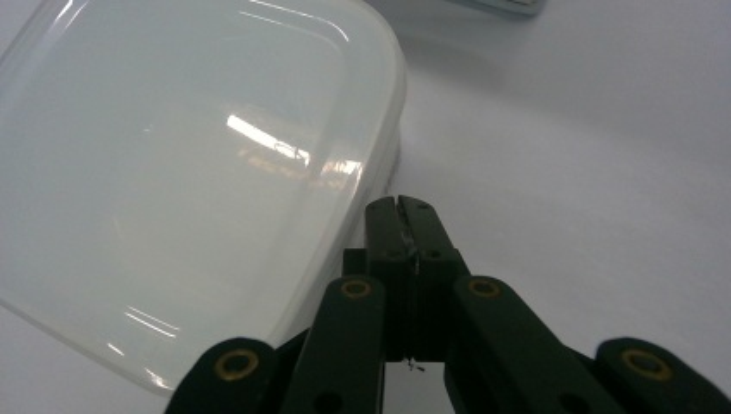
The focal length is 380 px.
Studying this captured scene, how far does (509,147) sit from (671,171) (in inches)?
2.40

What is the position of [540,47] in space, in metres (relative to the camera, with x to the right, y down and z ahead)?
(0.078, -0.071, 0.165)

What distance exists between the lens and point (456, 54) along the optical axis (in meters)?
0.170

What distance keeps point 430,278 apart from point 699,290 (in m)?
0.120

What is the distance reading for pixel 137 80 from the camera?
190 mm

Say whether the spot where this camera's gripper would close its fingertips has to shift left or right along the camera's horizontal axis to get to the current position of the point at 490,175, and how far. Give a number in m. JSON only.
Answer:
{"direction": "right", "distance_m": 0.043}

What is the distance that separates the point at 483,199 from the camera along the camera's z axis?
0.152m

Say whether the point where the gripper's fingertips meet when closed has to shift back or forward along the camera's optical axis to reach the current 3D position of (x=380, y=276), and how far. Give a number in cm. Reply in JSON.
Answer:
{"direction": "back", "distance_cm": 3.4}

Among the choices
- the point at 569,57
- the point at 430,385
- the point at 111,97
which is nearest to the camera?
the point at 430,385

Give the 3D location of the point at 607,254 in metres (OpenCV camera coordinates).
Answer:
(0.091, 0.018, 0.140)

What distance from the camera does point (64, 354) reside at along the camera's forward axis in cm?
16.1

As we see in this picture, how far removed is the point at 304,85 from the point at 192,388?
0.488 ft

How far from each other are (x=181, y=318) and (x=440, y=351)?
119 millimetres

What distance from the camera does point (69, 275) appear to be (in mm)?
168

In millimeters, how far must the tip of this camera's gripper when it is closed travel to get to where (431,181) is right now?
51

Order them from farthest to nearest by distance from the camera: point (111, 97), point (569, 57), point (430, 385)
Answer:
point (111, 97) > point (569, 57) > point (430, 385)

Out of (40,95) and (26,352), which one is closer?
(26,352)

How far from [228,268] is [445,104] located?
11.7cm

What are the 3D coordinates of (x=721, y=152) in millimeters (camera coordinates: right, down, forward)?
(137, -21, 143)

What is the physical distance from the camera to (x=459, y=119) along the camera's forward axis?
0.162 metres

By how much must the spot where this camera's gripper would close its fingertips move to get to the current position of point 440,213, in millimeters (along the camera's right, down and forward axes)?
(22, -4, 41)

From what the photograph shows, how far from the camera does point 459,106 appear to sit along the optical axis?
164 mm

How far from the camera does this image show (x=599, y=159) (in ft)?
0.490

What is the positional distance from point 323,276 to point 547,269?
0.285 feet

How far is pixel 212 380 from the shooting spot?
0.052m

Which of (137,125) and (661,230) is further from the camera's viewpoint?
(137,125)

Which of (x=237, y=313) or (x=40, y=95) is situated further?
(x=40, y=95)
